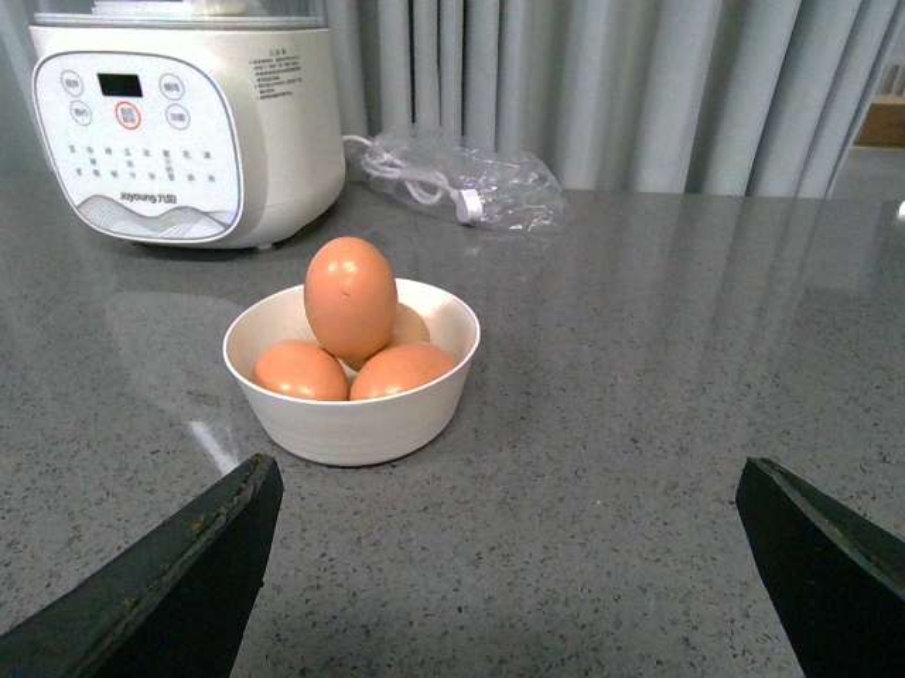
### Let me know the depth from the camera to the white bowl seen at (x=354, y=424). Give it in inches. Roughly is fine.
Roughly 9 inches.

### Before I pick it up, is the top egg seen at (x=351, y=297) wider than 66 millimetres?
no

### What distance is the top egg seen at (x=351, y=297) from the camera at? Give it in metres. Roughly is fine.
Its depth is about 0.24 metres.

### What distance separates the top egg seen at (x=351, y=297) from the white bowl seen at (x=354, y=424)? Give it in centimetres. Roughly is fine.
6 centimetres

